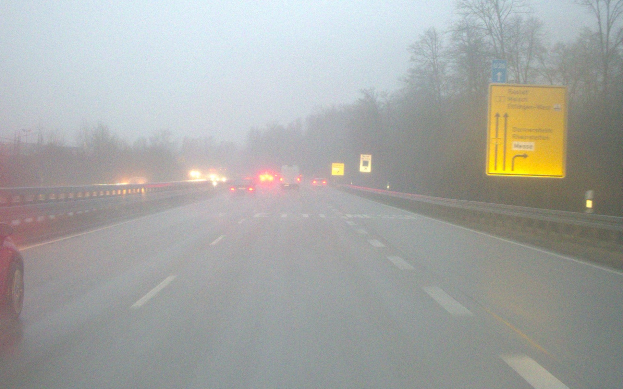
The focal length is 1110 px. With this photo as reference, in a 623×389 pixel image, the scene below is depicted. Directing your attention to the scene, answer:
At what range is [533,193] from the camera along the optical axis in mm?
42352

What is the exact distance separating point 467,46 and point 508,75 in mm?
1892

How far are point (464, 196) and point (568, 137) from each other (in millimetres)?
4497

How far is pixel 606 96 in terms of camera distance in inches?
1645

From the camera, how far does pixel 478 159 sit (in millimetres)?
42462

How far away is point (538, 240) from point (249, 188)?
34.7m

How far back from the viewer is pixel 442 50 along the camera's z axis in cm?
4251

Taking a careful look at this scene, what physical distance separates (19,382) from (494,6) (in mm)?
36133

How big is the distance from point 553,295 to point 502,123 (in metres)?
6.79

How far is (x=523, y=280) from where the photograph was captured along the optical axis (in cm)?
4229

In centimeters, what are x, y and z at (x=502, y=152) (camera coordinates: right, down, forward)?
(735, -144, 4234)

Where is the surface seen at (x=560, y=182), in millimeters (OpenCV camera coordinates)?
(9563, -324, 42283)

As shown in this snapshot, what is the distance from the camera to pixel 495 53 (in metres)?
42.3

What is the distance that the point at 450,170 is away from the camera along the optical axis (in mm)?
42649

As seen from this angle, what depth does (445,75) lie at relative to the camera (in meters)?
42.6

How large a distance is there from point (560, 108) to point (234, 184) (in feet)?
118

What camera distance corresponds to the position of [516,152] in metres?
42.3

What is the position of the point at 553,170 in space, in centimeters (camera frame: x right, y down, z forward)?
(928, -75, 4225)
